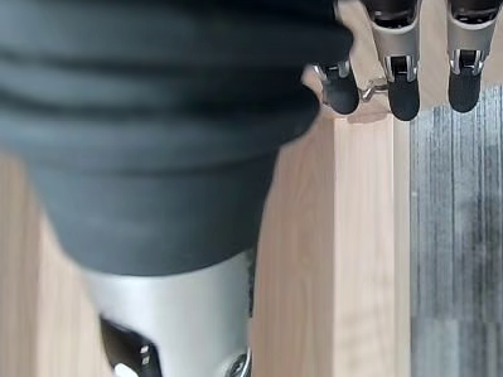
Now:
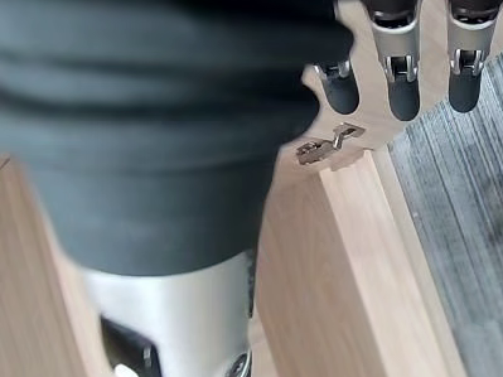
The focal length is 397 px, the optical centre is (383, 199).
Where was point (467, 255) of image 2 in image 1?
[450, 251]
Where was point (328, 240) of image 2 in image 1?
[321, 191]
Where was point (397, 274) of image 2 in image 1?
[379, 246]
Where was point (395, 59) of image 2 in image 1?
on the gripper
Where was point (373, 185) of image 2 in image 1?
[385, 153]
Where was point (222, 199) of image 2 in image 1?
on the gripper
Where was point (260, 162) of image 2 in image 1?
on the gripper
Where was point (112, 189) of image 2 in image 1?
on the gripper
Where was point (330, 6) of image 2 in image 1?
on the gripper
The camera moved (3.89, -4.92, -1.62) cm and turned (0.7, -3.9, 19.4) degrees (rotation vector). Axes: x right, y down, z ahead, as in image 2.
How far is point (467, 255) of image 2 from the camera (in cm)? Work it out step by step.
In image 1: (450, 251)
Lens distortion: small
With the camera's turn undone = (450, 251) rotated by (-0.7, 3.9, -19.4) degrees = (492, 226)
Parallax in y = 226 - 255 = -29 px
Pixels from centre = 226 - 199 = 27 px
Depth = (focal length * move down - pixels from centre * move ahead) / parallax = (397 * (-4.92) - 27 * (-1.62)) / (-29) = (-1953.24 - (-43.74)) / (-29) = -1909.5 / (-29) = 65.8 cm
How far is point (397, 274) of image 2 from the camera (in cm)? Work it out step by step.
In image 1: (379, 246)
Lens distortion: small
With the camera's turn undone = (379, 246) rotated by (-0.7, 3.9, -19.4) degrees = (422, 245)
Parallax in y = 245 - 274 = -29 px
Pixels from centre = 245 - 199 = 46 px
Depth = (focal length * move down - pixels from centre * move ahead) / parallax = (397 * (-4.92) - 46 * (-1.62)) / (-29) = (-1953.24 - (-74.52)) / (-29) = -1878.72 / (-29) = 64.8 cm
